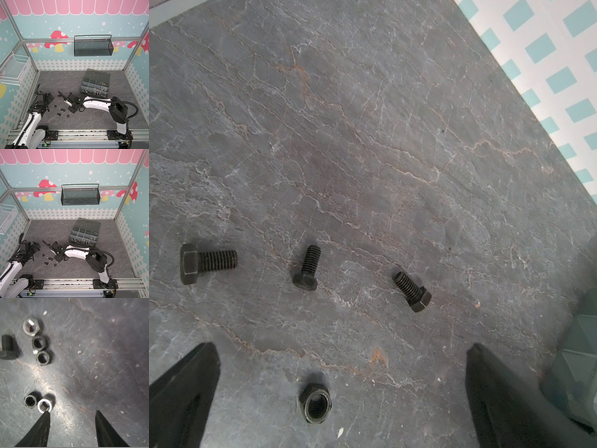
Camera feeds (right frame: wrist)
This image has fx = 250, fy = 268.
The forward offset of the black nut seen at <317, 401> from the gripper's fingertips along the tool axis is 4.9 centimetres.
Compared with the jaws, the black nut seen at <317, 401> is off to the left.
